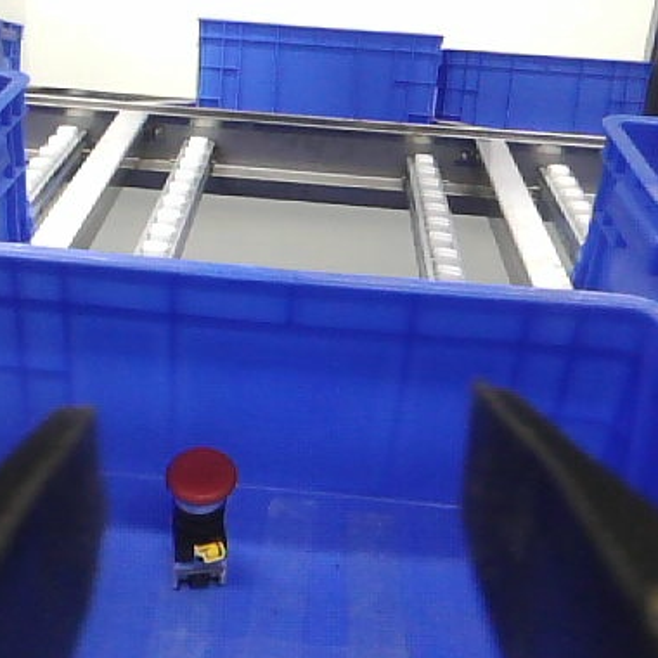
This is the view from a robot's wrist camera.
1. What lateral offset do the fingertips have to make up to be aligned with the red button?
35 millimetres to the left
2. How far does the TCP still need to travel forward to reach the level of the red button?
around 280 millimetres
